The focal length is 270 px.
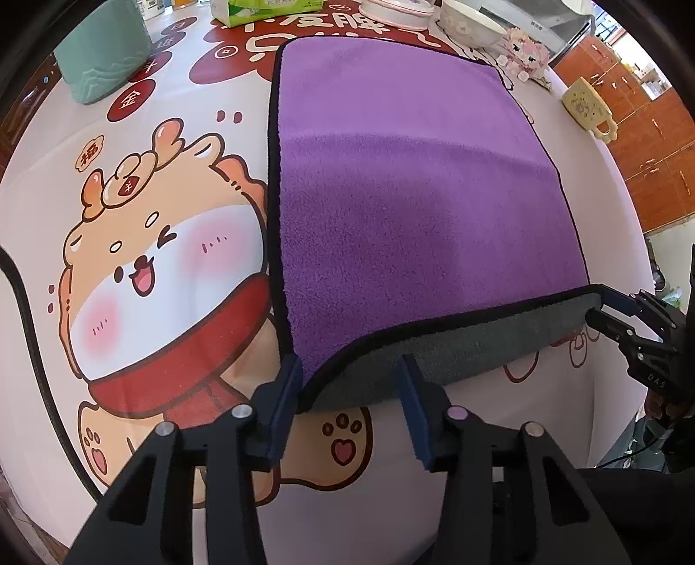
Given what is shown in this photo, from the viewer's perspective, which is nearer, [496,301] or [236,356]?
[236,356]

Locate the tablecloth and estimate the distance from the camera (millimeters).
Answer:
(143,260), 128 millimeters

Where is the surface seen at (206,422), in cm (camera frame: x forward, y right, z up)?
(12.1, -7.7, -7.1)

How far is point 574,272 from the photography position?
0.19m

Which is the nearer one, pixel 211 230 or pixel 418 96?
pixel 211 230

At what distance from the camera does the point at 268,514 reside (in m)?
0.12

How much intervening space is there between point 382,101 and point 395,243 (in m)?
0.13

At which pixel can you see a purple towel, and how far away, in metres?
(417, 208), 0.160 metres

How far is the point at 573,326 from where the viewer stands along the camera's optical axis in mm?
163

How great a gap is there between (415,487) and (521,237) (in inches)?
7.83

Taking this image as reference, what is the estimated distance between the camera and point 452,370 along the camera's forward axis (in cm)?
13.7

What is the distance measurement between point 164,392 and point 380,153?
20.2cm

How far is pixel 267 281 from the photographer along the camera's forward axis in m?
0.14

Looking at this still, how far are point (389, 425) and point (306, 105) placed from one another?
22.2cm

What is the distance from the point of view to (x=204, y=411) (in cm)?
12.2

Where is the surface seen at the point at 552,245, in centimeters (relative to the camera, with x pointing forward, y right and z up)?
(18.5, 18.7, 4.4)

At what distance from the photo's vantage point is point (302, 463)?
0.13 m

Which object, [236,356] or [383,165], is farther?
[383,165]

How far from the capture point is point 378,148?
0.16 meters
